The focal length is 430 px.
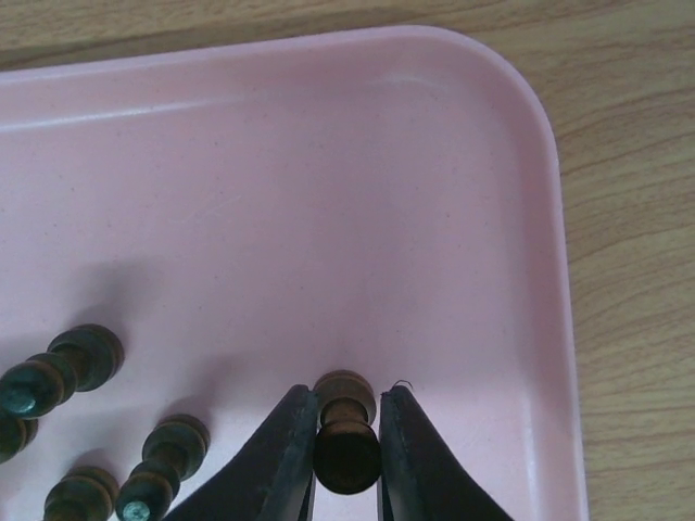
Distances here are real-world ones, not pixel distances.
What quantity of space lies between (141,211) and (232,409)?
5.6 centimetres

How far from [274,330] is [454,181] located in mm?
60

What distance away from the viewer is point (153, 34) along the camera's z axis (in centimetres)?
10.4

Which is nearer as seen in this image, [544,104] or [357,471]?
[357,471]

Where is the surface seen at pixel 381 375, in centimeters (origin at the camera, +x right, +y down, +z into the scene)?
(0.9, 3.1, 11.3)

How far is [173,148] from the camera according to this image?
0.341 ft

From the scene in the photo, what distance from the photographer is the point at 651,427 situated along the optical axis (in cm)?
12.2

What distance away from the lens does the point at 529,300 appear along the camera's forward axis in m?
0.112

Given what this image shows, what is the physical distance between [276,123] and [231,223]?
0.027 m

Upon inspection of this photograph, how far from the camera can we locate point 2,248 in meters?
0.104

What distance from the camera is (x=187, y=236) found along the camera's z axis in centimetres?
10.6

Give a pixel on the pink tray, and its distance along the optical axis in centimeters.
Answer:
[326, 163], 10.7 centimeters

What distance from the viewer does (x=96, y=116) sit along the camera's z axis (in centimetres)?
10.1

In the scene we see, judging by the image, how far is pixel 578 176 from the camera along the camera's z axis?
11.4cm

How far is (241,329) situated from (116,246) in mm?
37

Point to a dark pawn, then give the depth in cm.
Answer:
(346, 447), 8.2 cm

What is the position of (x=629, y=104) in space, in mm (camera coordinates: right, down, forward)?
(76, -42, 113)

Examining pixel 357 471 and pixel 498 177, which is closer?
pixel 357 471
